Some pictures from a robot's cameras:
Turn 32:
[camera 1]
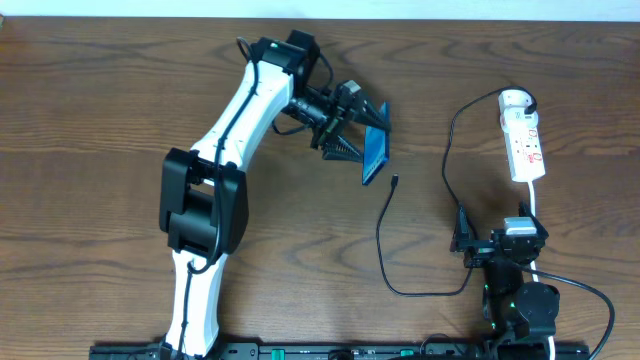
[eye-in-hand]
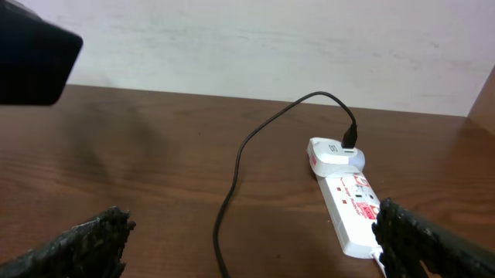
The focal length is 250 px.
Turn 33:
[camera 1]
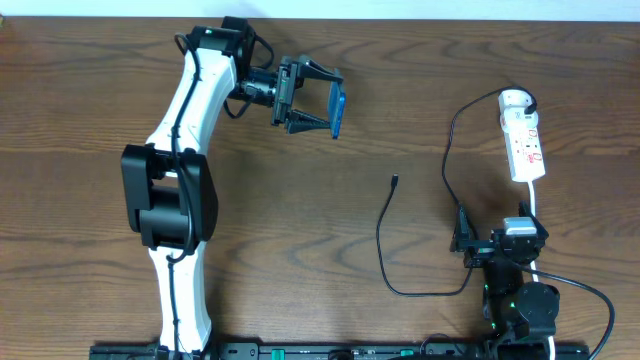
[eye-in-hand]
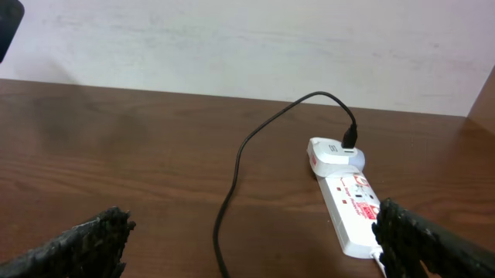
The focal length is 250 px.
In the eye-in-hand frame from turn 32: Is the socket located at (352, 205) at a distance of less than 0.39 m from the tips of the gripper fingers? yep
